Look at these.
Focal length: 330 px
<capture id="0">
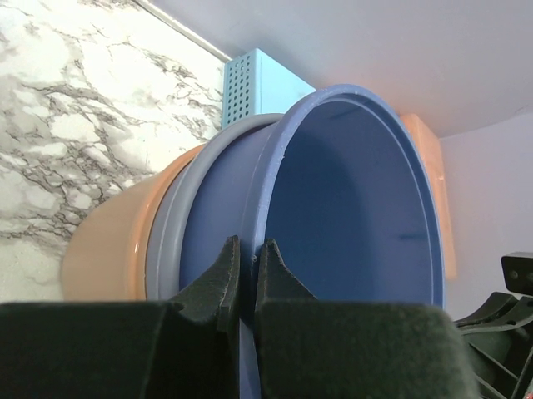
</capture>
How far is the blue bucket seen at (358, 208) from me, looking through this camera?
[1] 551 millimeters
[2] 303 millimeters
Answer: 2
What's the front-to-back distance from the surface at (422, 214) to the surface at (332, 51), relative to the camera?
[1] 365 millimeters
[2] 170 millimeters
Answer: 1
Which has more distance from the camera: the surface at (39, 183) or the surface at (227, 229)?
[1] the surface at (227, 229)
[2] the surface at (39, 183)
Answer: 2
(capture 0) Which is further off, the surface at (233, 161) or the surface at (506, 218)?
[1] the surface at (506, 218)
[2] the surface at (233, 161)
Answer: 1
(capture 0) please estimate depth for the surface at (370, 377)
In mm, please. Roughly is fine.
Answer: 29 millimeters.
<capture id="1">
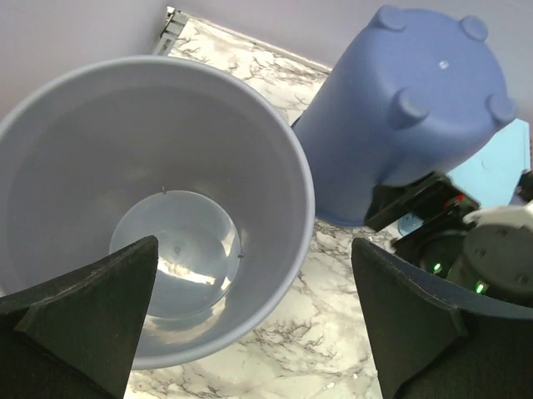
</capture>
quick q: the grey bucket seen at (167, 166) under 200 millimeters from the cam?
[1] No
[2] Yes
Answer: 1
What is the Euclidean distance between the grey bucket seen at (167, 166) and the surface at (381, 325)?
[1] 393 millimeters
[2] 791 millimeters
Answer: 1
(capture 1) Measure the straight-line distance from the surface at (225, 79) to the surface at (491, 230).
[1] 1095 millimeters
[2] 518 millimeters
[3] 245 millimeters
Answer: 3
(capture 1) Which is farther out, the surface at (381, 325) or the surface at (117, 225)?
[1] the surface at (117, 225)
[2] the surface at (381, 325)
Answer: 1
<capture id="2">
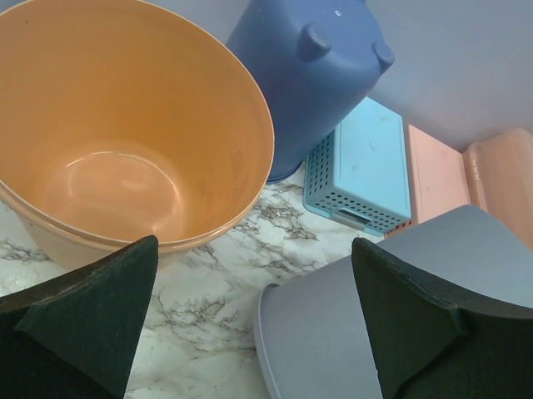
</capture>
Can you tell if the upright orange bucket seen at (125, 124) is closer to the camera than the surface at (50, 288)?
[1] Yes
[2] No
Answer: 2
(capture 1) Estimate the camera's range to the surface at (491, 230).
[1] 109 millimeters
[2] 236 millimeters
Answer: 2
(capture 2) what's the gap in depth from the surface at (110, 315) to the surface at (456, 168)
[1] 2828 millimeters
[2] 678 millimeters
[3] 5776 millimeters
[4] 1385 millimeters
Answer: 2
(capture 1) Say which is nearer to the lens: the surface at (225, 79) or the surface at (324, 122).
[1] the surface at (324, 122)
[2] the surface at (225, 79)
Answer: 2
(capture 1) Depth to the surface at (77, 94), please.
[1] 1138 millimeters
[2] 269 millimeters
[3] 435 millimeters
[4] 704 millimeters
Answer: 2
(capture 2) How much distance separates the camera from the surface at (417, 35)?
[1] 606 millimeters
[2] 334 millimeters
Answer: 1
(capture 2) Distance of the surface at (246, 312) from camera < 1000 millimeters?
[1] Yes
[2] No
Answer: 1
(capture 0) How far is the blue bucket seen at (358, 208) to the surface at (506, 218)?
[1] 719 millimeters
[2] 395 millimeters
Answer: 1
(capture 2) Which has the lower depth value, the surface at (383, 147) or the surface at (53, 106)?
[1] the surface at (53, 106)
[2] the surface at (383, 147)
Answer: 1
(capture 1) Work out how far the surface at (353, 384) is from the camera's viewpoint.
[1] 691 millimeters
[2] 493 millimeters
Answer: 2
